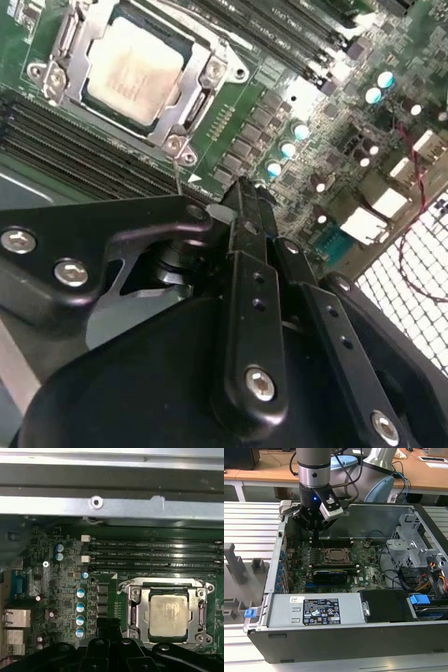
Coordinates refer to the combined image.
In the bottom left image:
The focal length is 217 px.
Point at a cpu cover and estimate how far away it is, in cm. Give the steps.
Position in the image: (165, 586)
Edge pixels: (126, 612), (206, 614)
Size in pixels = sqrt((206 - 126)^2 + (614 - 612)^2) = 80 px
Physical size: about 8.4 cm
Distance = focal length * physical size / size in pixels = 217 * 8.4 / 80 = 22.8 cm
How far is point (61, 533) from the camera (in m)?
0.228
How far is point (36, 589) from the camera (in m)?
0.228
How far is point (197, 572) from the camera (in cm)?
22.9
